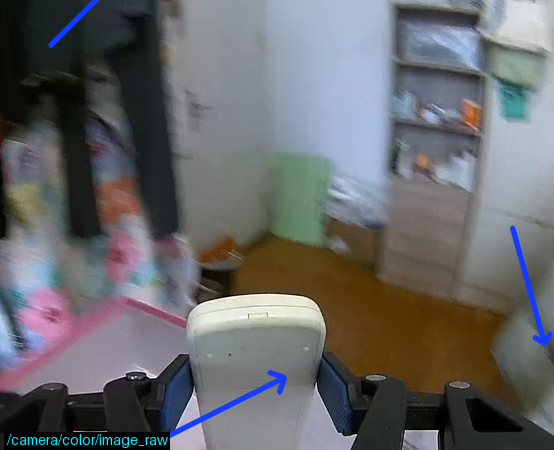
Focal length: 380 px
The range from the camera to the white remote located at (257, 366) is 0.12 m.
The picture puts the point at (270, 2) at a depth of 2.14 m.
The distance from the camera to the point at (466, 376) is 1.38 m.
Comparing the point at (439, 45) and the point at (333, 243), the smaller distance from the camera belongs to the point at (439, 45).
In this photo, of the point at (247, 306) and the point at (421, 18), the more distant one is the point at (421, 18).
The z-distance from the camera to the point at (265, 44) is 2.26 m.
